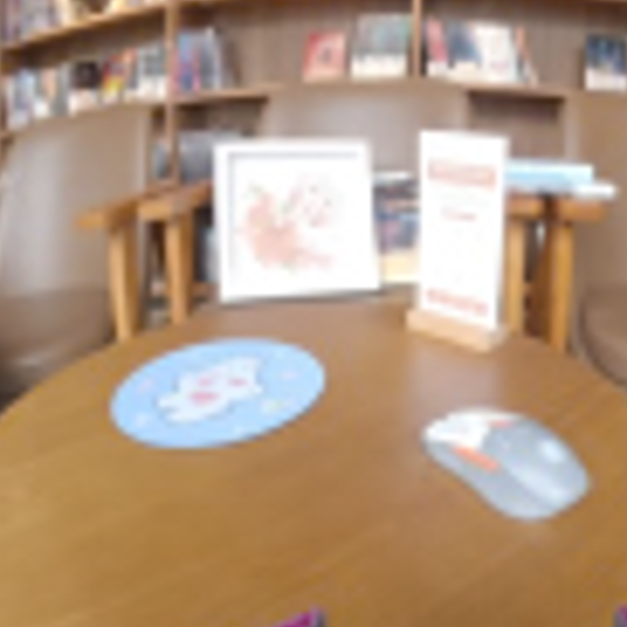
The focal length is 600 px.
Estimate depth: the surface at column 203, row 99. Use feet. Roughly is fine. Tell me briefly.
It's about 7ft away.
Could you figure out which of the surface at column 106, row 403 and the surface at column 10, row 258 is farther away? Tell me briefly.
That would be the surface at column 10, row 258.
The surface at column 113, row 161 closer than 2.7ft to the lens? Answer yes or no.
no
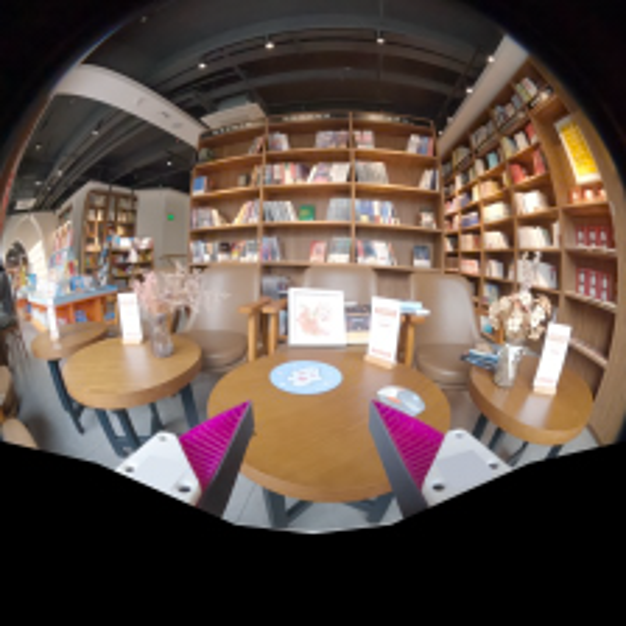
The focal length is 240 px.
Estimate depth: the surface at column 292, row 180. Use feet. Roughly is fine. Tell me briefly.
It's about 7ft away.
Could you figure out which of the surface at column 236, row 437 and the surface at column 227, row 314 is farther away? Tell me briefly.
That would be the surface at column 227, row 314.
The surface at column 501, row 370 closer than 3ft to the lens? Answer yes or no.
yes
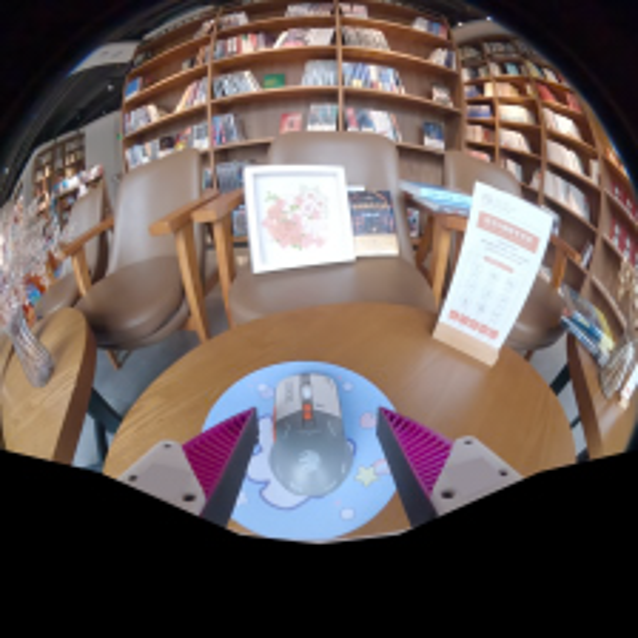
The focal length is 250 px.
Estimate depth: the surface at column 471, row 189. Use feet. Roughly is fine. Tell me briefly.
It's about 2ft away.
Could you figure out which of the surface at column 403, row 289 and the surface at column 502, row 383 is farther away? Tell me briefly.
That would be the surface at column 403, row 289.
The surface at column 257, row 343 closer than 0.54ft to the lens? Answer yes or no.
no
